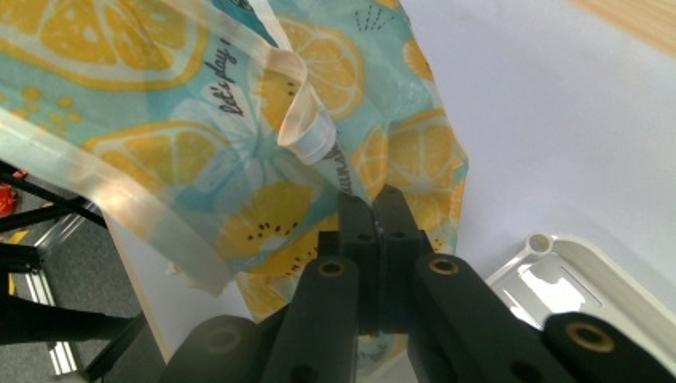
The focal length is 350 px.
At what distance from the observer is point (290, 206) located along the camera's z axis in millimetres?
112

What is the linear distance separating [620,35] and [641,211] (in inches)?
6.03

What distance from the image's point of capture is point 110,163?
8.0cm

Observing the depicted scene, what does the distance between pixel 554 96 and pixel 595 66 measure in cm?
4.2

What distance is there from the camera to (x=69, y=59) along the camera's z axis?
79 mm

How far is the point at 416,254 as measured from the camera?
0.083 m

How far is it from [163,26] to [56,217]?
163.3 centimetres

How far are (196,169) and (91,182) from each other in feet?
0.076

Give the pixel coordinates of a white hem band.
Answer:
(308, 120)

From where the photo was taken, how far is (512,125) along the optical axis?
299mm

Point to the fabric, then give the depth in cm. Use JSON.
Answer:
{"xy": [263, 216], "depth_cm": 10.7}

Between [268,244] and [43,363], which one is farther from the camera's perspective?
[43,363]

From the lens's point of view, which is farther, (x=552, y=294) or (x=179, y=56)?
(x=552, y=294)

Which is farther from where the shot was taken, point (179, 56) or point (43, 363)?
point (43, 363)

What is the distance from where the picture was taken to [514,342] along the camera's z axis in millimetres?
52

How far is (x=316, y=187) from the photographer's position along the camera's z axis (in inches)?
4.44

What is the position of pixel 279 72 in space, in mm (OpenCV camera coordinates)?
(-16, -32, 94)

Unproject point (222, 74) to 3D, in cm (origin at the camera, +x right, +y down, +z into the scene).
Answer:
(-3.0, -3.0, 8.9)

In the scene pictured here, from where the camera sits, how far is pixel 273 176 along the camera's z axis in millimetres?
102
